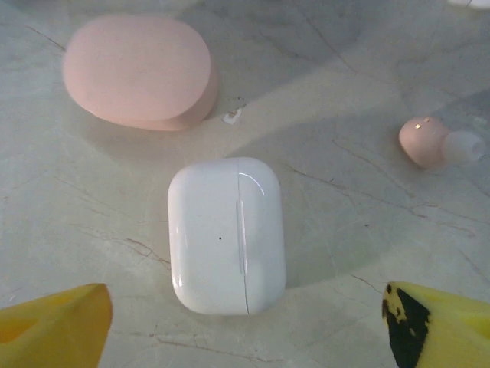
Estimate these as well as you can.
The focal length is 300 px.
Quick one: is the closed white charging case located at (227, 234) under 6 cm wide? Yes.
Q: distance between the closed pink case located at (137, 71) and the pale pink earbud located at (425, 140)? Roughly 11.0 cm.
